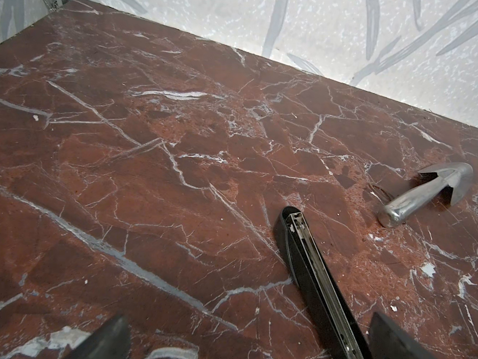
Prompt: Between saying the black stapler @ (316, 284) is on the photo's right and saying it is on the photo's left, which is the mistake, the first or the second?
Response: the second

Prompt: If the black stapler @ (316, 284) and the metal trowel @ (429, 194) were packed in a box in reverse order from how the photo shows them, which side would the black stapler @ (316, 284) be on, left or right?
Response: right

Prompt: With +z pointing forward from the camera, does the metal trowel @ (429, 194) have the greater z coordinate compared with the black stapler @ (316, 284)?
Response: yes

